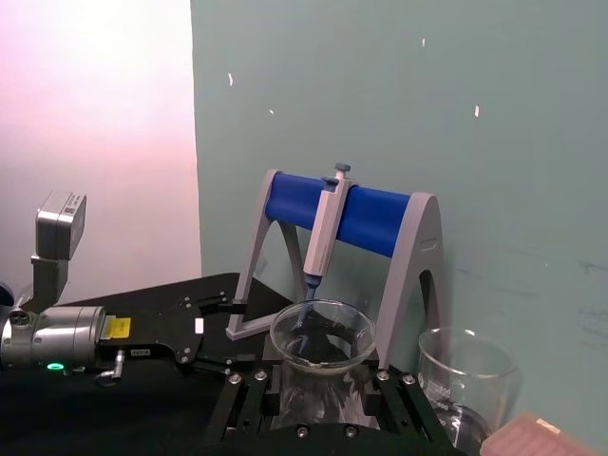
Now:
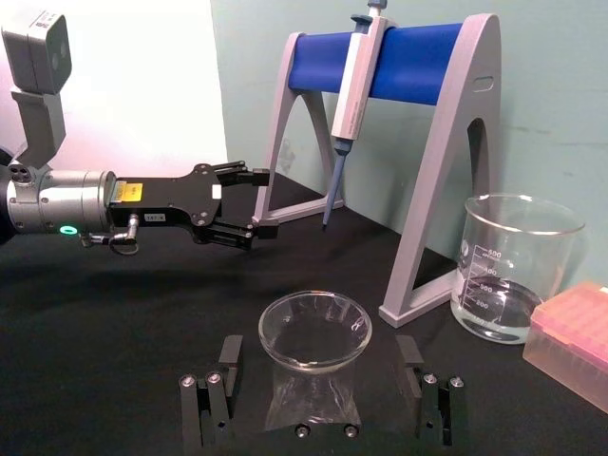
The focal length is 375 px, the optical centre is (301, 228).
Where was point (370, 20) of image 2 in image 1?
[336, 182]
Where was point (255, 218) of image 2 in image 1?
[229, 331]
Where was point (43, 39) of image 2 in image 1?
[69, 222]
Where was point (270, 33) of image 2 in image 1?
[249, 155]
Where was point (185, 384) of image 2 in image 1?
on the gripper
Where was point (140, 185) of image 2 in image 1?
[128, 320]
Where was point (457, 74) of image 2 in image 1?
[407, 238]
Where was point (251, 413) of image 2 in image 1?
out of view
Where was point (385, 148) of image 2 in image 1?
[350, 269]
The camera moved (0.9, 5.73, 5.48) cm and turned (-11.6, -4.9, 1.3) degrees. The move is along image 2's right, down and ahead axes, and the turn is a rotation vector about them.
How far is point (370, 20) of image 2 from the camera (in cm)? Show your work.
Match in image 1: (336, 182)
Lens distortion: small
With the camera's turn undone = (336, 182) rotated by (11.6, 4.9, -1.3) degrees = (369, 100)
Shift in y = 100 − 20 = 80 px
Pixels from centre = 100 − 228 = -128 px
Depth = (focal length × move down − pixels from centre × move ahead) ÷ shift = (375 × 5.73 − (-128) × 5.48) ÷ 80 = (2148.75 − (-701.44)) ÷ 80 = 2850.19 ÷ 80 = 35.6 cm
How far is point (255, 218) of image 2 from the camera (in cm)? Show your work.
Match in image 1: (229, 331)
Lens distortion: small
With the camera's turn undone = (229, 331) rotated by (11.6, 4.9, -1.3) degrees = (265, 253)
Shift in y = 253 − 218 = 35 px
Pixels from centre = 253 − 228 = 25 px
Depth = (focal length × move down − pixels from centre × move ahead) ÷ shift = (375 × 5.73 − 25 × 5.48) ÷ 35 = (2148.75 − 137) ÷ 35 = 2011.75 ÷ 35 = 57.5 cm
